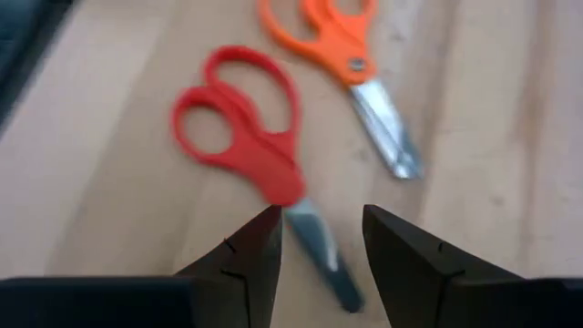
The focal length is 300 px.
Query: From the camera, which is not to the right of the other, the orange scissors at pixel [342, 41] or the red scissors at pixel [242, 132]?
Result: the red scissors
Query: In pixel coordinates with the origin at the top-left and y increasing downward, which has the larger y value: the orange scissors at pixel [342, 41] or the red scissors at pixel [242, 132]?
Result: the red scissors
